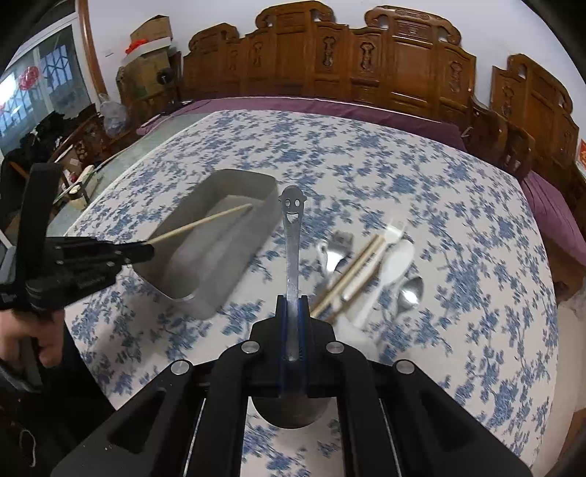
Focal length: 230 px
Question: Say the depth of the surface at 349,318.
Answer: 22.8 centimeters

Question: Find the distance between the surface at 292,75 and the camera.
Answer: 107.4 centimeters

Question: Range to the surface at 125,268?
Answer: 29.7 centimeters

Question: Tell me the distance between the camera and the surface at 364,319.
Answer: 22.3 centimeters

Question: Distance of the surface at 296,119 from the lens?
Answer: 58.6 centimeters

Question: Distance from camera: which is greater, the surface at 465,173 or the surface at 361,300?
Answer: The surface at 465,173

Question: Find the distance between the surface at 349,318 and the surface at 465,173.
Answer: 45.2 centimeters

